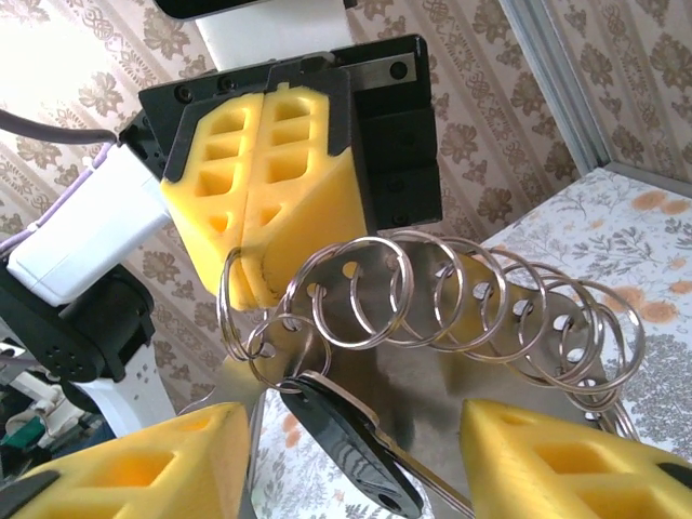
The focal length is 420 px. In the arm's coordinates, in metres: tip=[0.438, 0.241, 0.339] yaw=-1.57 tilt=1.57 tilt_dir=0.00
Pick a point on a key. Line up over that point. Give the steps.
Key: at (348, 441)
Spot straight below the gripper: (356, 422)
Gap right in the image ≈ -0.006 m
Gap up in the image ≈ 0.002 m
Image right, in the arm's axes = (cos(yaw), sin(yaw)) = (cos(-1.57), sin(-1.57)) = (0.001, -1.000)
Image up, in the arm's axes = (-sin(yaw), cos(yaw)) = (1.000, 0.001)
Move = gap right · image right + gap up · image up = -0.006 · (0.001, -1.000) + 0.002 · (1.000, 0.001) = (0.002, 0.006) m
Target = tip + move = (0.438, 0.241) + (0.002, 0.006) = (0.440, 0.247) m
Distance to move = √(0.002² + 0.006²) = 0.006 m
Lined up already (within 0.02 m)? 0.006 < 0.02, so yes
